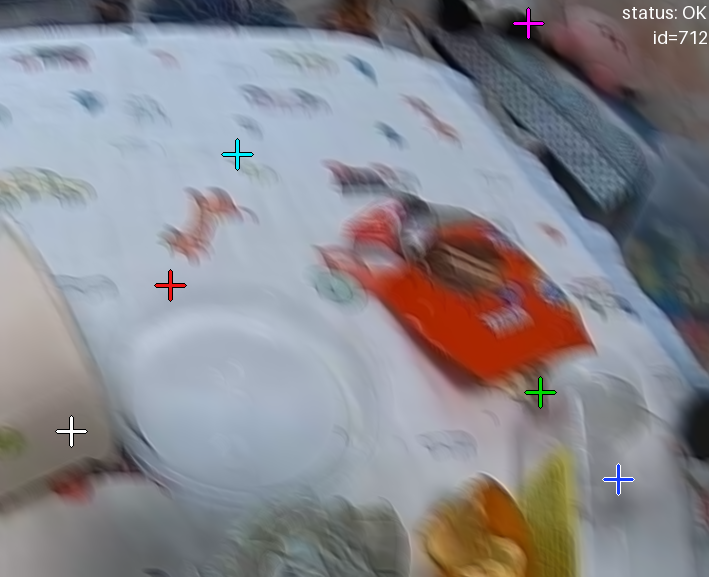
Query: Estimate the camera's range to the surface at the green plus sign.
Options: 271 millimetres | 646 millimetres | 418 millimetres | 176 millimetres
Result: 271 millimetres
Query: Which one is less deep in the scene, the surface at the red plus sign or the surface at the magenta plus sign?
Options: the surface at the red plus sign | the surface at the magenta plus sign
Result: the surface at the red plus sign
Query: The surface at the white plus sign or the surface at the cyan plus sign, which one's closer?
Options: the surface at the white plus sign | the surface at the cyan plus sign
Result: the surface at the white plus sign
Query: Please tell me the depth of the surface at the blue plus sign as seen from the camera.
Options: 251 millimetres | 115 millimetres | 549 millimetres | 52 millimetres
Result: 251 millimetres
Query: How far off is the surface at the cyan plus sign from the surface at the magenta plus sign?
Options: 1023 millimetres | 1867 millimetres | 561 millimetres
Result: 1023 millimetres
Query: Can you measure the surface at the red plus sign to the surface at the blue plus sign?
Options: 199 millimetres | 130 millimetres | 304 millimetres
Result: 199 millimetres
